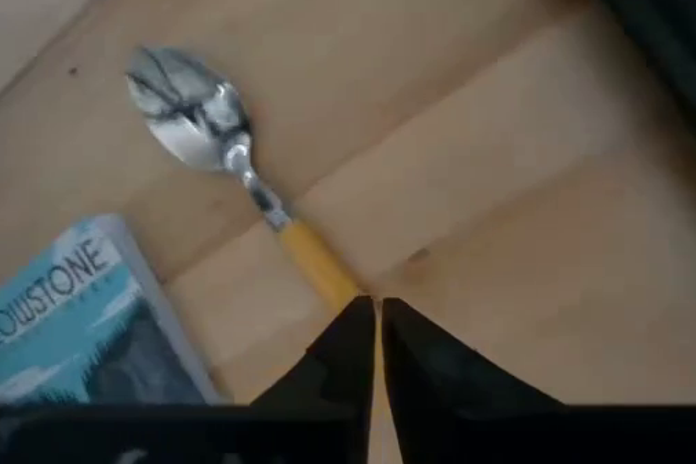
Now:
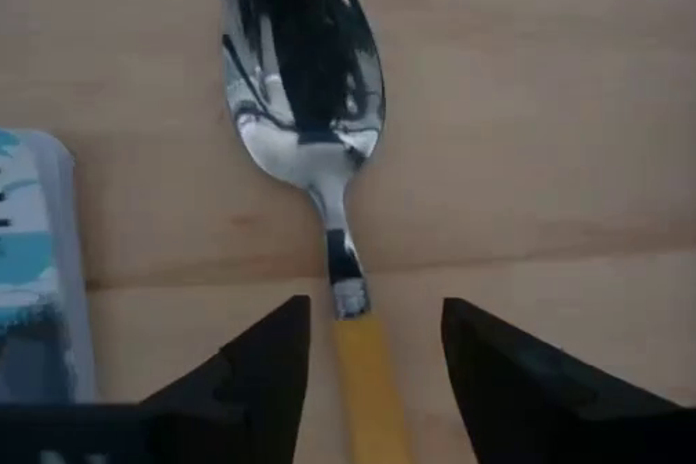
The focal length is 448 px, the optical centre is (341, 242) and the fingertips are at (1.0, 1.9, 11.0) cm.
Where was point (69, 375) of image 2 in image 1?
[166, 333]
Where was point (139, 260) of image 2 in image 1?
[180, 252]
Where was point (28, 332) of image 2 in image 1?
[138, 317]
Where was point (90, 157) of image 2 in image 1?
[126, 212]
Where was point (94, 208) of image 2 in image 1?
[141, 237]
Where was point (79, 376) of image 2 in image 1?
[169, 332]
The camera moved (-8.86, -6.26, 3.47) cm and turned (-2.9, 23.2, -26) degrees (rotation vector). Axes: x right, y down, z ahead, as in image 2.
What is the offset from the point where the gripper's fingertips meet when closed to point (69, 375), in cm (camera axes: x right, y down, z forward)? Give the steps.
Match in image 1: (166, 333)
Lens distortion: small
Corrected for the turn = (166, 333) rotated by (2.9, -23.2, 26) degrees = (-119, 173)
Shift in y = 173 - 375 = -202 px
Pixels from centre = 173 - 242 = -69 px
Depth = (focal length × move down - pixels from centre × move ahead) / shift = (448 × (-6.26) - (-69) × 3.47) / (-202) = (-2804.48 - (-239.43)) / (-202) = -2565.05 / (-202) = 12.7 cm
Right of the camera = (x - centre x) × depth / focal length = (69 - 341) × 12.7 / 448 = -7.7 cm
Down from the camera = (y - centre y) × depth / focal length = (375 - 242) × 12.7 / 448 = 3.8 cm
Offset = (right, down, depth) - fingertips = (-7.7, 3.8, 12.7) - (1.0, 1.9, 11.0) = (-8.7, 1.9, 1.7) cm
Between the fingers? no
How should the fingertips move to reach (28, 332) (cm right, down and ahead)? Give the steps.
Match in image 1: (138, 317)
Lens distortion: small
Corrected for the turn = (138, 317) rotated by (2.9, -23.2, 26) degrees = (-155, 136)
Shift in y = 136 - 332 = -196 px
Pixels from centre = 136 - 242 = -106 px
Depth = (focal length × move down - pixels from centre × move ahead) / shift = (448 × (-6.26) - (-106) × 3.47) / (-196) = (-2804.48 - (-367.82)) / (-196) = -2436.66 / (-196) = 12.4 cm
Right of the camera = (x - centre x) × depth / focal length = (28 - 341) × 12.4 / 448 = -8.7 cm
Down from the camera = (y - centre y) × depth / focal length = (332 - 242) × 12.4 / 448 = 2.5 cm
Offset = (right, down, depth) - fingertips = (-8.7, 2.5, 12.4) - (1.0, 1.9, 11.0) = (-9.7, 0.6, 1.4) cm
Between the fingers? no
